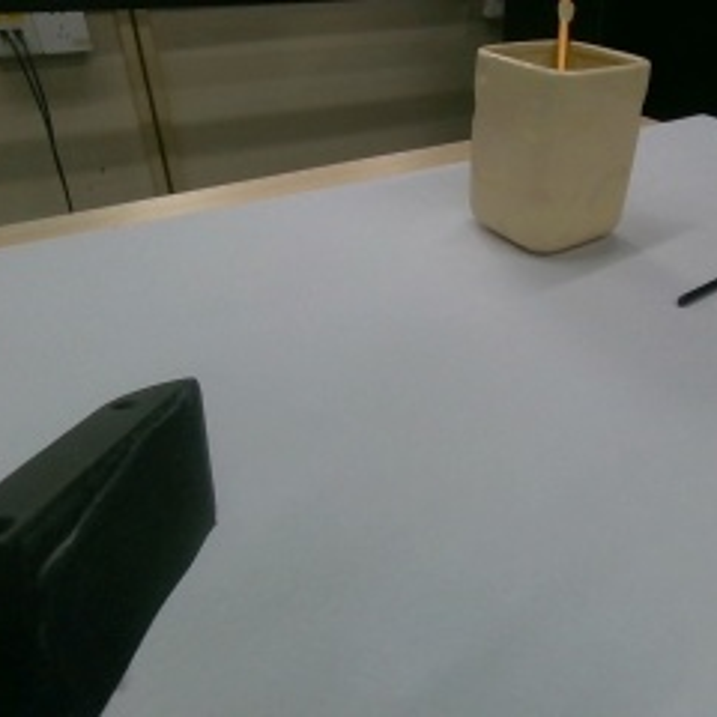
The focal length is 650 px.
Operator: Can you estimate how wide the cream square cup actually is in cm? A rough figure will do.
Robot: 10cm
